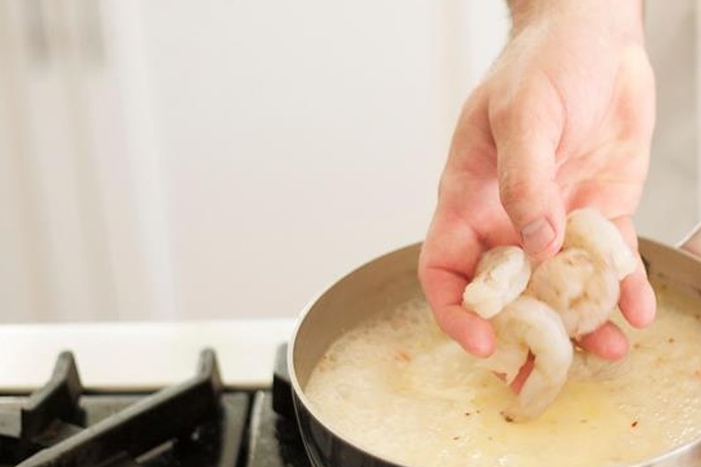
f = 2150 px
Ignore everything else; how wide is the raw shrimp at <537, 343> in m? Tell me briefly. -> Maybe 0.036 meters.
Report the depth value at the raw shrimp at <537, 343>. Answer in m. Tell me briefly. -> 0.895 meters, roughly.
